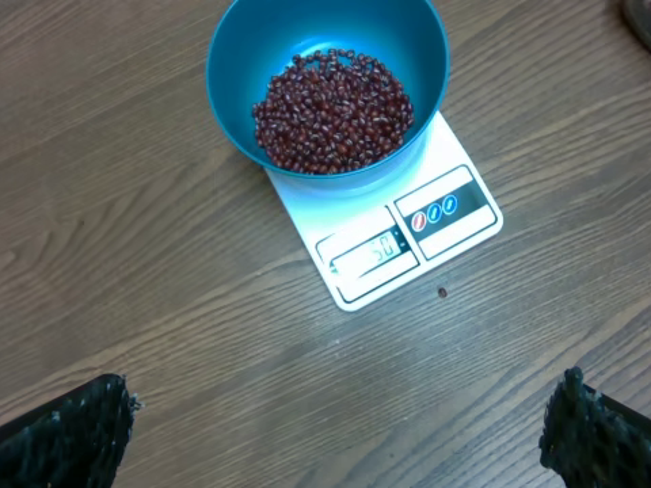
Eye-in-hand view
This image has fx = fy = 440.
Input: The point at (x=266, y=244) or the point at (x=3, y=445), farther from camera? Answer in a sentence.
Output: Comparing the point at (x=266, y=244) with the point at (x=3, y=445), the object at greater depth is the point at (x=266, y=244).
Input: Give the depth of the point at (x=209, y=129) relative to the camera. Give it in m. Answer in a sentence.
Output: The point at (x=209, y=129) is at a depth of 0.418 meters.
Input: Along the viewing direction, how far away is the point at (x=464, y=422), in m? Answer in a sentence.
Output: The scene depth at the point at (x=464, y=422) is 0.338 meters.
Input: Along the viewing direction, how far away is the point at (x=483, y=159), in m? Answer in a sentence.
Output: The distance from the camera to the point at (x=483, y=159) is 0.379 meters.
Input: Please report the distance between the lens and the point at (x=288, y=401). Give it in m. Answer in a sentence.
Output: The camera is separated from the point at (x=288, y=401) by 0.358 meters.
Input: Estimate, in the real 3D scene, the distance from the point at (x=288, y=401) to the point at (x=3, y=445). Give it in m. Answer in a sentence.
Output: Between the point at (x=288, y=401) and the point at (x=3, y=445), the distance is 0.309 meters.
